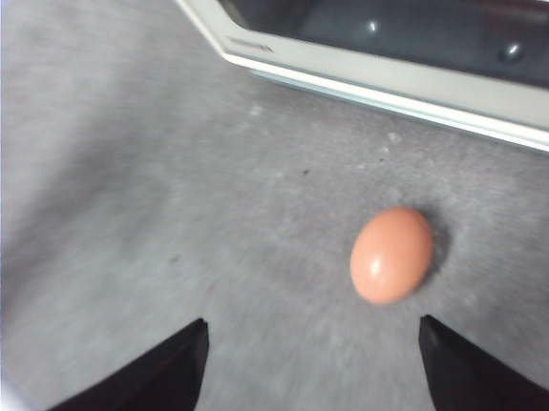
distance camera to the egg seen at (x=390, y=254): 24.0 centimetres.
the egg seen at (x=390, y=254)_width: 4.5 centimetres.
